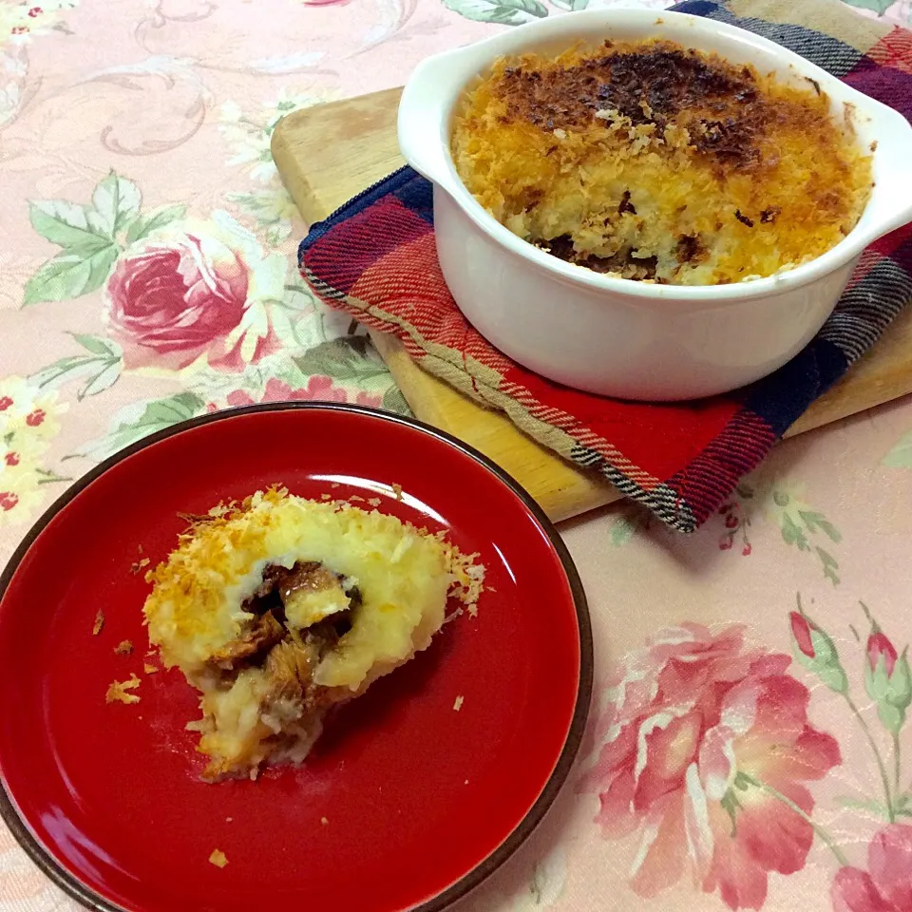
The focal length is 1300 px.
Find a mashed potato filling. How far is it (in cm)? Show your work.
Pixel: (660, 162)
Edges: (455, 134), (868, 191)
Size in pixels = sqrt((868 - 455)**2 + (191 - 134)**2) = 417 px
True size ~ 14.5 cm
Depth = focal length * true size / size in pixels = 1300 * 14.5 / 417 = 45.2 cm
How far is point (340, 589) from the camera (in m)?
0.382
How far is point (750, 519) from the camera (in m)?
0.448
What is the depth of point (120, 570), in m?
0.414
